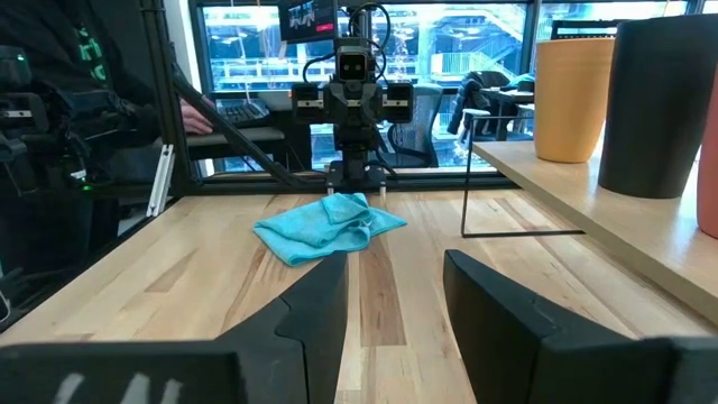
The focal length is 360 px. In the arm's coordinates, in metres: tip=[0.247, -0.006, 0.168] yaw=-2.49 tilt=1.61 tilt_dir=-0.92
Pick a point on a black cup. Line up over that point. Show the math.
Black cup: pixel (666, 46)
Spot straight below the gripper: below the image
Offset right in the image ≈ 0.199 m
Offset up in the image ≈ 0.177 m
Image right, in the arm's axes = (cos(yaw), sin(yaw)) = (cos(-2.49), sin(-2.49)) = (-0.795, -0.606)
Image up, in the arm's axes = (-sin(yaw), cos(yaw)) = (0.606, -0.795)
Move = offset right · image right + offset up · image up = 0.199 · (-0.795, -0.606) + 0.177 · (0.606, -0.795) = (-0.051, -0.261) m
New position = tip + move = (0.247, -0.006) + (-0.051, -0.261) = (0.196, -0.267) m
Distance to move = √((-0.051)² + (-0.261)²) = 0.266 m
Lined up already (within 0.02 m)? 0.266 ≥ 0.02, so no
